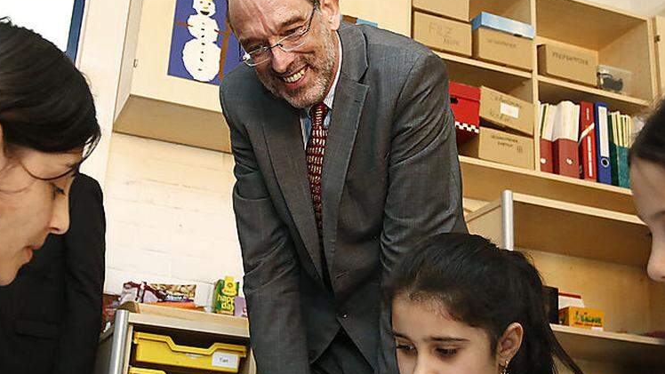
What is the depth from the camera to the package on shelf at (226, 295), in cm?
296.7
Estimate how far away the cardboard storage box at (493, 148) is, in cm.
329.1
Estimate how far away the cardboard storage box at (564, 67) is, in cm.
357.5
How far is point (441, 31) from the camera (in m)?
3.338
